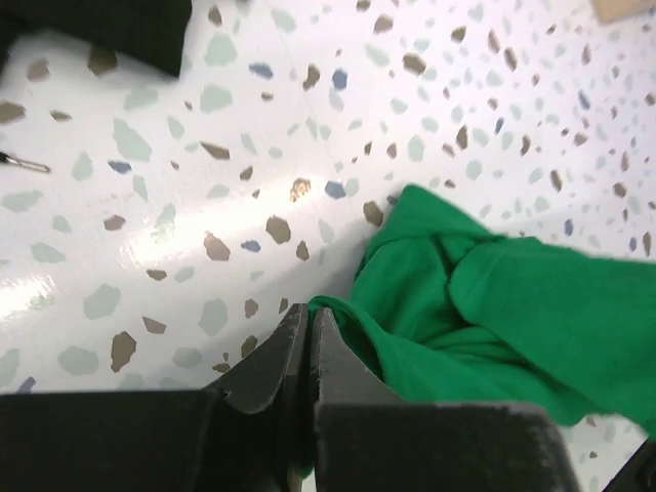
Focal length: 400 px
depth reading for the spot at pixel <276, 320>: 24.7 centimetres
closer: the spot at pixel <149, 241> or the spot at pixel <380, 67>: The spot at pixel <149, 241>
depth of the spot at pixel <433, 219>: 27.2 centimetres
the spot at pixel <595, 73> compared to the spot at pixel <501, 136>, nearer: The spot at pixel <501, 136>
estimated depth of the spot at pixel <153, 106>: 23.0 centimetres
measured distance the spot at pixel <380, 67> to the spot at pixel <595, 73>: 27.0 centimetres
